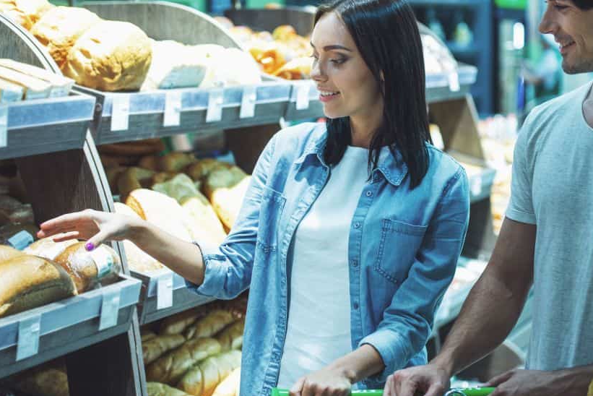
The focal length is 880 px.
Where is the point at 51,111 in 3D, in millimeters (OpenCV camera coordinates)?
(-543, -192, 1993)

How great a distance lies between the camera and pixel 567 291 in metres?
1.67

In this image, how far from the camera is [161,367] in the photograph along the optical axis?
2808 millimetres

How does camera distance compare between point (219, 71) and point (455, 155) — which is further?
point (455, 155)

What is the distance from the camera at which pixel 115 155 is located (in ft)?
10.3

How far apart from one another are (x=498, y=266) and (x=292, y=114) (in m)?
1.34

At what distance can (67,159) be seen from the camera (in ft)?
7.31

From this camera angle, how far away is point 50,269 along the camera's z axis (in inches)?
77.3

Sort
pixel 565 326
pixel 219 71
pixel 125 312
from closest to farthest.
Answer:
1. pixel 565 326
2. pixel 125 312
3. pixel 219 71

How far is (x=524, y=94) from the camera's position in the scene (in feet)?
37.6

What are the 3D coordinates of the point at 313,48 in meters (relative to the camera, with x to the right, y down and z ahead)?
(0.04, -0.33, 1.93)

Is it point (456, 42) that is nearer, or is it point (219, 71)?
point (219, 71)

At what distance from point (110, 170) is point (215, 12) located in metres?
5.16

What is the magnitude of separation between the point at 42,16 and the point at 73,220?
3.12 feet

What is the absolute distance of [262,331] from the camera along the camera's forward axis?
199cm

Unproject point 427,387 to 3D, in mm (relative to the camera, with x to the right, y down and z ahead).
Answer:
(224, 323, 1504)

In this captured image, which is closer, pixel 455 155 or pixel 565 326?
pixel 565 326

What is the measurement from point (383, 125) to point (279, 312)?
473mm

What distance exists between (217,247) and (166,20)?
144 cm

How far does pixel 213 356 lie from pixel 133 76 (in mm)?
951

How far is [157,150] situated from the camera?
3238 mm

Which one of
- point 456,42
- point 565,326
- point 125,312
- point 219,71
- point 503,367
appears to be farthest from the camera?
point 456,42

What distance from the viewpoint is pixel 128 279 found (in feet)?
7.07
